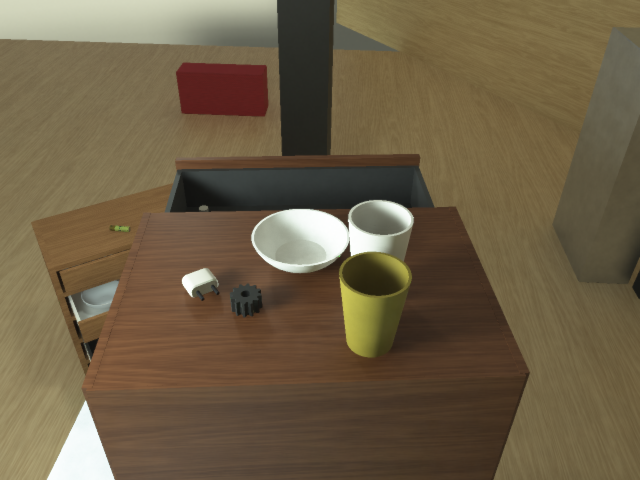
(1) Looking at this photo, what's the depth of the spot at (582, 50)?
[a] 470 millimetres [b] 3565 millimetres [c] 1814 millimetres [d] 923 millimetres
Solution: [b] 3565 millimetres
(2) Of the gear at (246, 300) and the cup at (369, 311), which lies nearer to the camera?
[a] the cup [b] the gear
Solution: [a] the cup
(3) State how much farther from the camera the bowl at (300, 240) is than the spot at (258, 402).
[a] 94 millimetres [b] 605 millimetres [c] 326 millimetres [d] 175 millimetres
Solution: [d] 175 millimetres
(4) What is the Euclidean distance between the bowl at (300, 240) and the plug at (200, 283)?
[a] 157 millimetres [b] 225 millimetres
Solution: [a] 157 millimetres
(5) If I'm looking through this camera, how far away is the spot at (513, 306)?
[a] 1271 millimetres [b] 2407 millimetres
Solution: [b] 2407 millimetres
